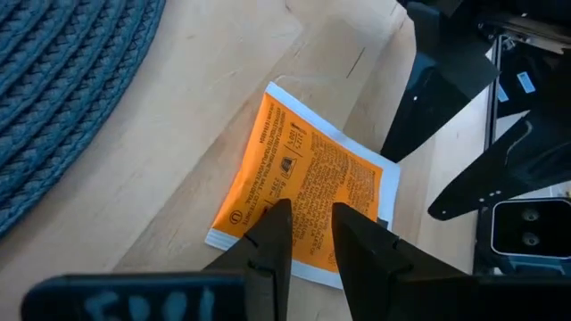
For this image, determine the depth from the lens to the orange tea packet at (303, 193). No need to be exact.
It's roughly 0.12 m from the lens.
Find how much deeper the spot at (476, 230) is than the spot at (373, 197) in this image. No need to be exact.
The spot at (476, 230) is farther by 0.06 m.
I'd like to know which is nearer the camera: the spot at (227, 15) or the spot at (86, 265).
The closer one is the spot at (86, 265).
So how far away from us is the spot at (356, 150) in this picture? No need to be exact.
Close to 0.14 m.
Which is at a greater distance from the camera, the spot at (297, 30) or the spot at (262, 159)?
It would be the spot at (297, 30).
